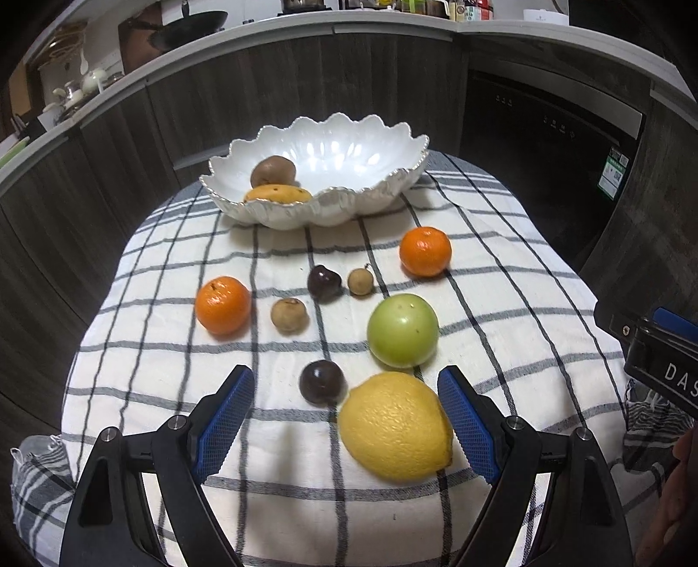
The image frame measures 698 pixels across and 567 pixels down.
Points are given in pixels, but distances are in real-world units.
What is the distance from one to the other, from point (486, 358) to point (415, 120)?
2.721 ft

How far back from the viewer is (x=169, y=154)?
0.68m

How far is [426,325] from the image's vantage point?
155 mm

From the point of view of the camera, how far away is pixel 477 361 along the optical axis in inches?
6.97

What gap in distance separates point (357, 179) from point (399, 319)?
265 millimetres

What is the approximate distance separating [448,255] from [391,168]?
186mm

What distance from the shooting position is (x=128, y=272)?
270 millimetres

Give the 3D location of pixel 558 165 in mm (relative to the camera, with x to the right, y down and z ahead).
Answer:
(435, -267, 370)

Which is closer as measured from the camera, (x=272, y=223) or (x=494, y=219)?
(x=272, y=223)

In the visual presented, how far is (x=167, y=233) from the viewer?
31.5cm

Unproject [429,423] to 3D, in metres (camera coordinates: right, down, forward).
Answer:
(0.038, 0.058, 0.109)

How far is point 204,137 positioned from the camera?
669mm

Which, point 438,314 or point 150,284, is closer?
point 438,314

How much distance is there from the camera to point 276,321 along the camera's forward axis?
7.64 inches

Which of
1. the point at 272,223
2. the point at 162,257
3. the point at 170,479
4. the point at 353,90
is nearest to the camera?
the point at 170,479

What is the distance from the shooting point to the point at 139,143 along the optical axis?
1.973ft

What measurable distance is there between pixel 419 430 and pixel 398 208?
0.26 meters

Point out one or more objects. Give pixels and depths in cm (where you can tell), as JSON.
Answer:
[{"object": "yellow mango", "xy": [276, 192], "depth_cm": 25.6}, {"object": "wok", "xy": [191, 26]}, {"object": "green apple", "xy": [402, 336], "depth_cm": 15.4}, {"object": "brown kiwi", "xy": [273, 169], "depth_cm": 29.3}, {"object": "big yellow lemon", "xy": [395, 425], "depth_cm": 10.8}, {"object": "white scalloped bowl", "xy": [384, 174]}]
